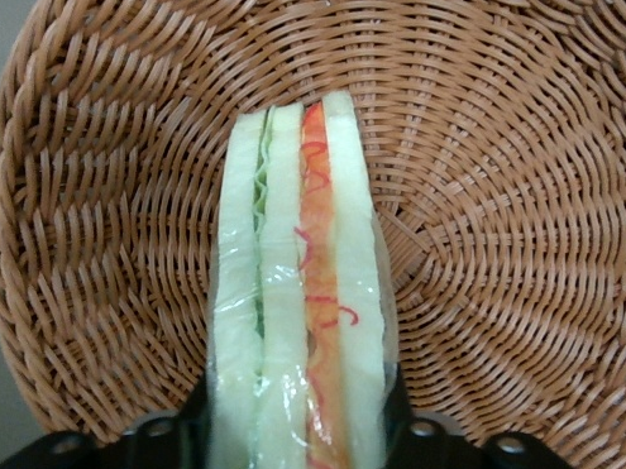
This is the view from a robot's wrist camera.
[request] Distance of the wrapped sandwich at pixel [302, 335] relative to the surface at [100, 28]? A rough figure will do.
[reply] ~124 mm
[request] Which is more close to camera, the surface at [500, 286] or the surface at [393, 340]?
[reply] the surface at [393, 340]
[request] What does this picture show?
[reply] A plastic-wrapped sandwich with green and orange-red fillings is held by a black gripper over a brown woven wicker basket.
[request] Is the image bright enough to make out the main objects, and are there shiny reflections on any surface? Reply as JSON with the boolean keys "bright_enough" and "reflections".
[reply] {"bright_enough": true, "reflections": true}
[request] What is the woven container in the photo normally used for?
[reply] Holding or carrying items
[request] Distance of the wrapped sandwich at pixel [302, 335] from the lens? A rough figure will do.
[reply] ~140 mm
[request] 480 mm — is the surface at [378, 22] closer than that to the camera?
[reply] yes
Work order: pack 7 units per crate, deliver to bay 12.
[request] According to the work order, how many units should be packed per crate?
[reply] The work order says to pack 7 units per crate.
